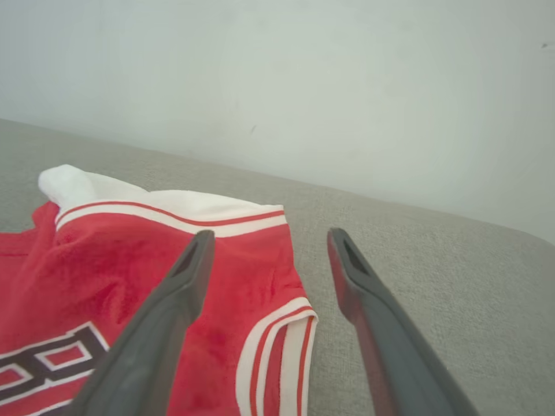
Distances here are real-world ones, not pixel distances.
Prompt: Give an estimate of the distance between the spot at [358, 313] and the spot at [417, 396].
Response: 0.027 m

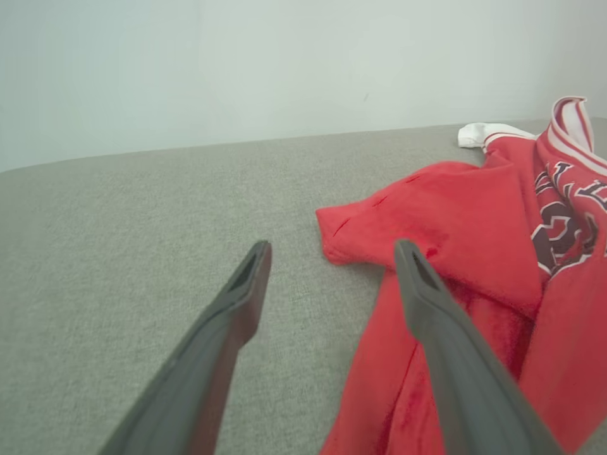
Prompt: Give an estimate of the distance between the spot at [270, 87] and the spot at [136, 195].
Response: 0.336 m

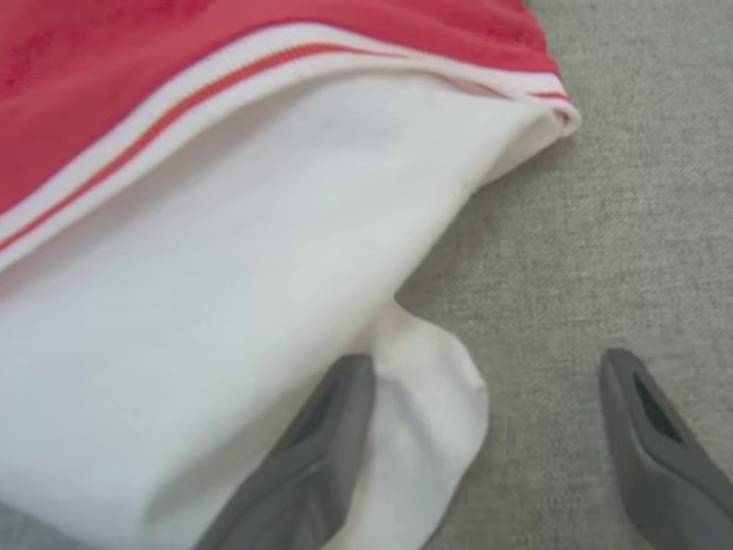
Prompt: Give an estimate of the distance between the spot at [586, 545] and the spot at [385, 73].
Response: 0.093 m

